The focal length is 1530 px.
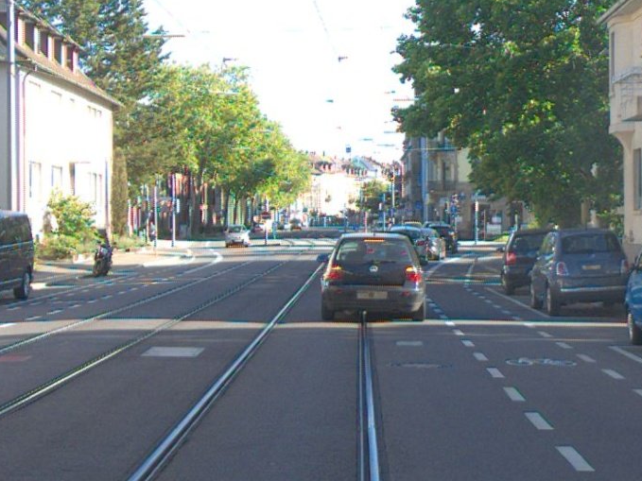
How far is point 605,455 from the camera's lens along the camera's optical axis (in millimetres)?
10381

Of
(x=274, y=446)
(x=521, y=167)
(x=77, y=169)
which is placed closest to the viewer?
(x=274, y=446)

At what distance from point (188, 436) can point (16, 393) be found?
3460mm

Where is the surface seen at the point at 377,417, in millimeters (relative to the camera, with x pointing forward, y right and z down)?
(12453, 462, 1373)

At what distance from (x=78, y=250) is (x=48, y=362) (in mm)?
44576

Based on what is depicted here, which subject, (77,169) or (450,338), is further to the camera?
(77,169)

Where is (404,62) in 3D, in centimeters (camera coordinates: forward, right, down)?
(4749, 261, -528)

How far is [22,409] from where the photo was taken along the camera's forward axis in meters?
13.2

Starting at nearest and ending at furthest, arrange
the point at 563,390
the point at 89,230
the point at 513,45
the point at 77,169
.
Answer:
the point at 563,390, the point at 513,45, the point at 89,230, the point at 77,169

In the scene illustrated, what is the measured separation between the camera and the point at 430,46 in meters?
48.3

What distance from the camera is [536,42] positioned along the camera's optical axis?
47948 millimetres

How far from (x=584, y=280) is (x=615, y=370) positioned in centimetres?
1074

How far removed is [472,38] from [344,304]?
26.6 m

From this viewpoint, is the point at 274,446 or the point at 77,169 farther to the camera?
the point at 77,169

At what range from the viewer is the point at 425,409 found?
42.6ft

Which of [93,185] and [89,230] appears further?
[93,185]

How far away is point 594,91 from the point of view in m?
42.9

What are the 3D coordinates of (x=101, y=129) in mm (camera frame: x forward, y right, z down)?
(79347, -11263, -5419)

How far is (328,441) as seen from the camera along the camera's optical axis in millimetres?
11067

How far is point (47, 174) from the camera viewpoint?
65.2 metres

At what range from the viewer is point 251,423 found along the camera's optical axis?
12.1 metres

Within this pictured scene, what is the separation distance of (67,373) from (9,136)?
149 feet

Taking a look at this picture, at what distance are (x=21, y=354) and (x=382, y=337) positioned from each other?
16.6 ft
